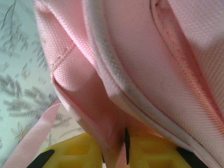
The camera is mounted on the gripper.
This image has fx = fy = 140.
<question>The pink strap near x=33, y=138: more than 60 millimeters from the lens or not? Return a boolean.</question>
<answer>True</answer>
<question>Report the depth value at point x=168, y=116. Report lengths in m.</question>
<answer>Its depth is about 0.062 meters.</answer>
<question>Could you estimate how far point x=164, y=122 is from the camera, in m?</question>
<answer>Maybe 0.061 meters.</answer>
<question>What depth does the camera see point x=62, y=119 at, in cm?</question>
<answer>Roughly 15.9 centimeters from the viewpoint.</answer>
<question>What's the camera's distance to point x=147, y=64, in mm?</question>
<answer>It's roughly 61 millimeters from the lens.</answer>
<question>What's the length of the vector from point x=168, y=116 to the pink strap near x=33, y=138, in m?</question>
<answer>About 0.149 meters.</answer>
